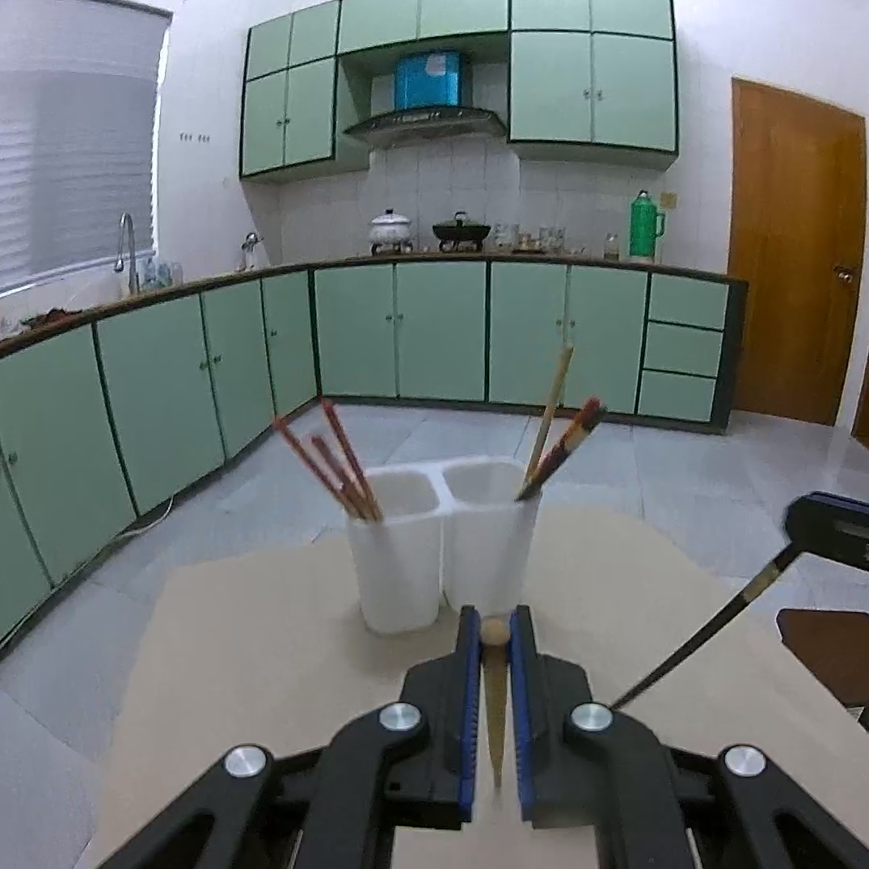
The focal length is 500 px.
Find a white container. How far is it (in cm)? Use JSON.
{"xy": [488, 529], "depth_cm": 36.3}
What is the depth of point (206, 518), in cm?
147.6
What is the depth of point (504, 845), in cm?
23.9
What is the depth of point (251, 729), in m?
0.298
